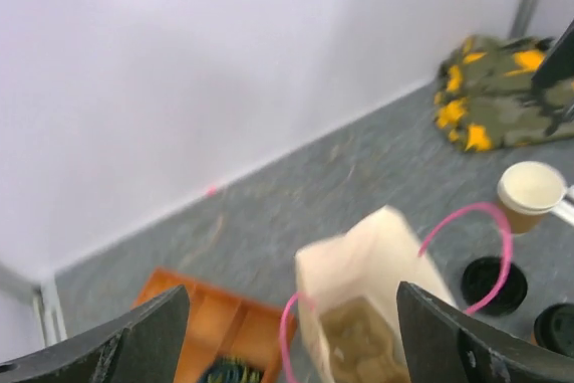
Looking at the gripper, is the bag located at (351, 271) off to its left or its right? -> right
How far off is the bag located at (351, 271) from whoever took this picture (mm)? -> approx. 491 mm
